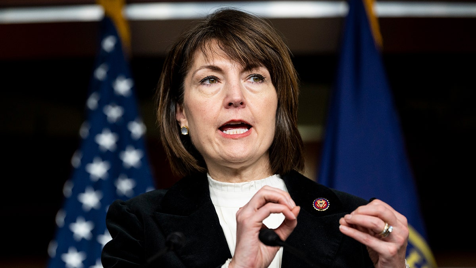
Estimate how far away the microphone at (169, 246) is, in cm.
176.7
